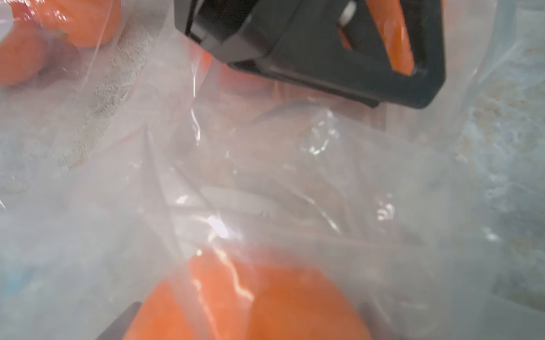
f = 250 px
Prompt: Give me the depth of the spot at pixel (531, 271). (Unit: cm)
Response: about 12.9 centimetres

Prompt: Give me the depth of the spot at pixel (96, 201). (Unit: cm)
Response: about 16.1 centimetres

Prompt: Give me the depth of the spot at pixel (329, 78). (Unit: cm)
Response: about 7.6 centimetres

